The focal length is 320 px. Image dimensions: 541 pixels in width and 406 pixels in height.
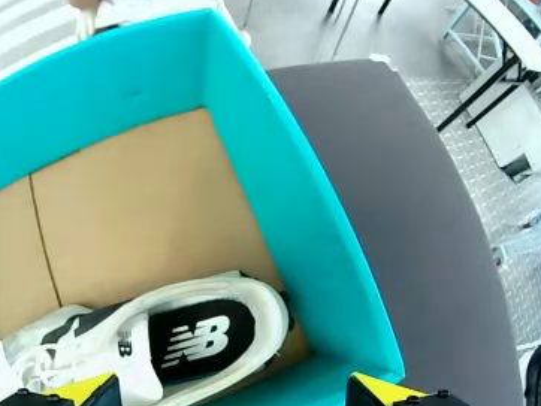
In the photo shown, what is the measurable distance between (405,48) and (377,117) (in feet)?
6.108

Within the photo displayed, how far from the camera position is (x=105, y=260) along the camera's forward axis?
26.1cm

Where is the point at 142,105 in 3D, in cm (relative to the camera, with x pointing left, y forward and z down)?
(12.3, 28.8, -10.3)

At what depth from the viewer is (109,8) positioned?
0.741 meters

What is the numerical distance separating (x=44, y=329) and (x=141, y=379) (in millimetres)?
108

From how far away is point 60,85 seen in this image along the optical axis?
0.206m

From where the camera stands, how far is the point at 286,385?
214mm

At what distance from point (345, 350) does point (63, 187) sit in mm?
306

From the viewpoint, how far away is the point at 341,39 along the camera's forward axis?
1.669m

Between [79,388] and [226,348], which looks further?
[226,348]

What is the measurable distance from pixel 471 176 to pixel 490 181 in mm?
192

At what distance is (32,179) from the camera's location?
0.270 metres

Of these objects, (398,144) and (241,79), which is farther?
(398,144)

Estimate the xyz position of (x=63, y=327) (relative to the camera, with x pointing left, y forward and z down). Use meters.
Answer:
(0.152, 0.181, 0.086)

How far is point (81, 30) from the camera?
2.521ft

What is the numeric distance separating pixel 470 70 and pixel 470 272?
7.841 feet

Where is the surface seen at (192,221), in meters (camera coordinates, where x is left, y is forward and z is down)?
(0.074, 0.292, 0.017)

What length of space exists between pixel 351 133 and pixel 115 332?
1.120ft

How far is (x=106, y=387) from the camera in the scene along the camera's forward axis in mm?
80

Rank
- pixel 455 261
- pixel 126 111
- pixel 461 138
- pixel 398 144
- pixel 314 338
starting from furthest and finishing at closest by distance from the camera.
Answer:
pixel 461 138 → pixel 398 144 → pixel 455 261 → pixel 126 111 → pixel 314 338

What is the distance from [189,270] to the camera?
0.904 feet

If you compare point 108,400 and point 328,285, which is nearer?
point 108,400

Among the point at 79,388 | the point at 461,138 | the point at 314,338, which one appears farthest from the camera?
the point at 461,138
